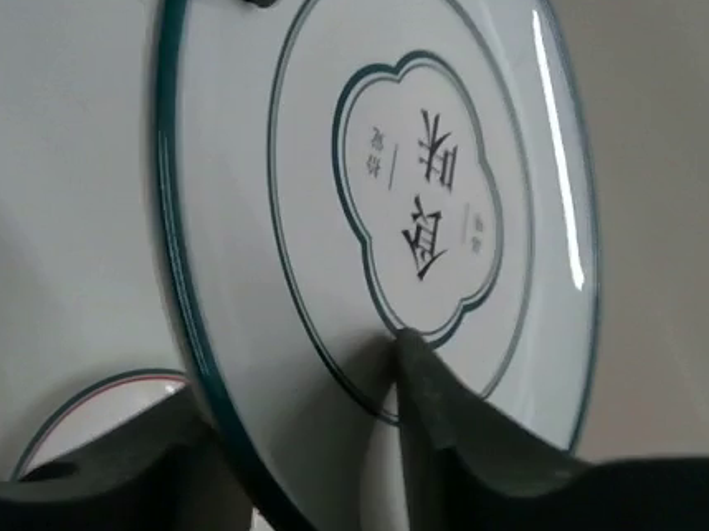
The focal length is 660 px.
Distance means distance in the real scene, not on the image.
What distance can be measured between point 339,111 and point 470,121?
0.053 m

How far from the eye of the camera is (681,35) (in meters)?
0.404

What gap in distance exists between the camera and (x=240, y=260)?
0.352 feet

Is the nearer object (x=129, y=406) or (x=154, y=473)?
(x=154, y=473)

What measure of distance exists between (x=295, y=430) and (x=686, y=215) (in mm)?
414

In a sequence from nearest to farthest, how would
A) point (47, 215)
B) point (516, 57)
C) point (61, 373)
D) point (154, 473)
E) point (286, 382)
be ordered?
1. point (154, 473)
2. point (286, 382)
3. point (516, 57)
4. point (61, 373)
5. point (47, 215)

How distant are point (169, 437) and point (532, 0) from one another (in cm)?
16.5

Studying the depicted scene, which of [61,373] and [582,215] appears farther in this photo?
[61,373]

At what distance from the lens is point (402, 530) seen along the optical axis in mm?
130

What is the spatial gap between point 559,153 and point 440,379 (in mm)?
117

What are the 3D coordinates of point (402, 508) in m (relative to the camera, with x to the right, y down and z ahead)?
(0.010, 0.049, 0.133)

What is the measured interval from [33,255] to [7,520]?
0.362m

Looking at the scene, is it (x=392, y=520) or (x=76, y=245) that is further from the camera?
(x=76, y=245)

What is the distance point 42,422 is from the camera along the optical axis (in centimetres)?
33.6

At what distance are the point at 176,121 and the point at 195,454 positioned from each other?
0.048m

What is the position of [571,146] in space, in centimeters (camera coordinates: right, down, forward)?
(6.8, -3.7, 20.4)

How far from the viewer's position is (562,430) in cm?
18.0

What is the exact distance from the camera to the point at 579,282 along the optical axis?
201 mm

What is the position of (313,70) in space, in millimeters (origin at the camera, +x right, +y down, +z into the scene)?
(-8, -38, 128)

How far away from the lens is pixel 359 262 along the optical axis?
0.437ft

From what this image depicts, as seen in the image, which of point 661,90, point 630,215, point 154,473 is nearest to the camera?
point 154,473

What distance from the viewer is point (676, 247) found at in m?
0.456

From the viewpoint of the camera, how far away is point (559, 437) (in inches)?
7.01
